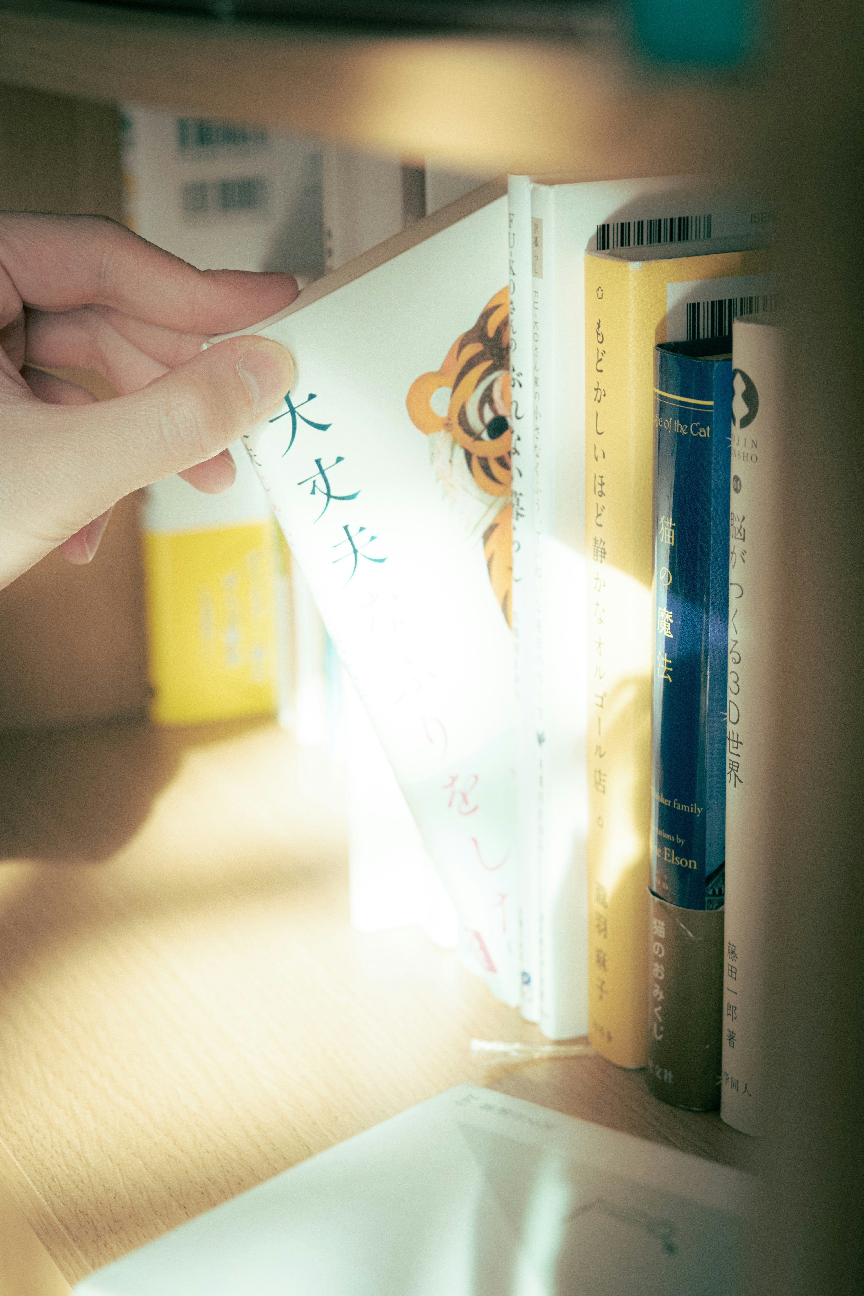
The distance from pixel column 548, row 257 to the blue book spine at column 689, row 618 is 83 millimetres.
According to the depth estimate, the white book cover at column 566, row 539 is 378 millimetres from the camera.
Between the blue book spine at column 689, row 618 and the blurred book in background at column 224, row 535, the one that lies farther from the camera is the blurred book in background.
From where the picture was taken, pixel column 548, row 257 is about 364 millimetres away.
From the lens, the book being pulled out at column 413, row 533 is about 398 millimetres away.
